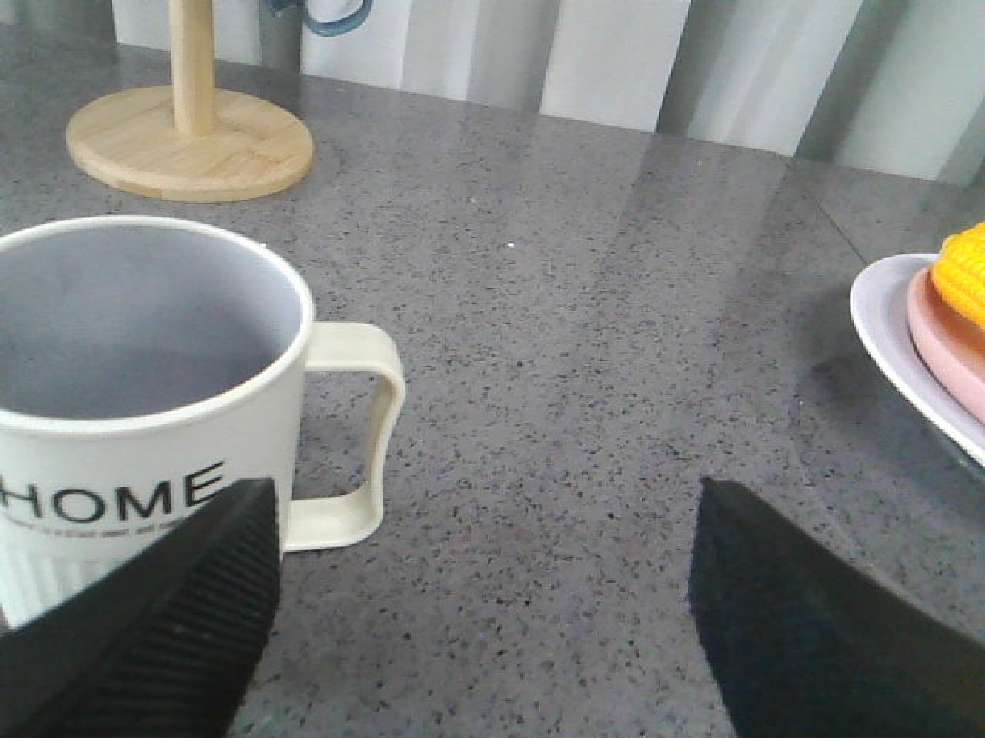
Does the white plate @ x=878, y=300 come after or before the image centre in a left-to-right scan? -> after
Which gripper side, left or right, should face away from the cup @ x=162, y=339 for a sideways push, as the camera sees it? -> right
